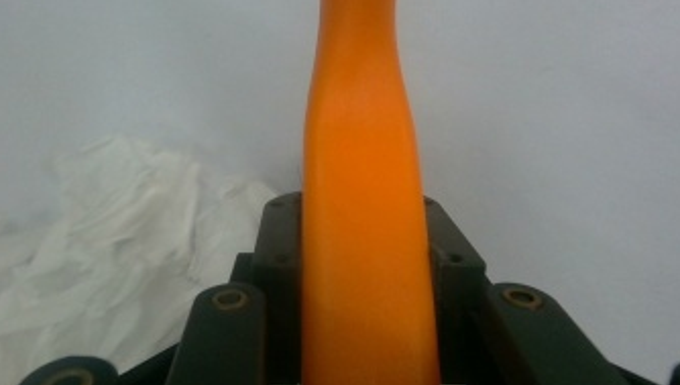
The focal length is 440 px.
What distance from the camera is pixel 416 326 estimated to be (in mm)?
73

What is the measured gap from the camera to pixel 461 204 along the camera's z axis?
151 millimetres

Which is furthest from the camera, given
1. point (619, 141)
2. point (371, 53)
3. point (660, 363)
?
point (619, 141)

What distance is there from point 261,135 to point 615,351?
133 millimetres

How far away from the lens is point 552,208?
0.149 m

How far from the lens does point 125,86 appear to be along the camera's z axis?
0.576 feet

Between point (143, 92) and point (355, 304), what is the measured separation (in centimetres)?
14.3

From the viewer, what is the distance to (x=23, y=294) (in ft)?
0.476

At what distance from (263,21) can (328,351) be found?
0.501 ft

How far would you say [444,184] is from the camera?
154 millimetres

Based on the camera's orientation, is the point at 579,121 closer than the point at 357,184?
No

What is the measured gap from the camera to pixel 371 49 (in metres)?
0.095

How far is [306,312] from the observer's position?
75 millimetres

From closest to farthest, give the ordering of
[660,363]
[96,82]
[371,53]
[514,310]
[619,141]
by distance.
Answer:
[514,310] → [371,53] → [660,363] → [619,141] → [96,82]

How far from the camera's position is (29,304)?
144 millimetres

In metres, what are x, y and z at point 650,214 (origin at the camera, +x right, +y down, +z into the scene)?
(0.098, 0.007, 0.146)

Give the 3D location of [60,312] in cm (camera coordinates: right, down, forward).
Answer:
(-9.5, 4.1, 14.2)

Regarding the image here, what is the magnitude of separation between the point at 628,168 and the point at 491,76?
0.055 meters

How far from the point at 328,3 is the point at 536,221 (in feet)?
0.318

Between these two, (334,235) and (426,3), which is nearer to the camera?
(334,235)

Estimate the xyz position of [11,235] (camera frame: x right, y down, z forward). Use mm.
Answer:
(-121, 16, 154)

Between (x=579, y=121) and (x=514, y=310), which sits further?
(x=579, y=121)

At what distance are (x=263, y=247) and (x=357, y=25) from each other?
0.051 meters
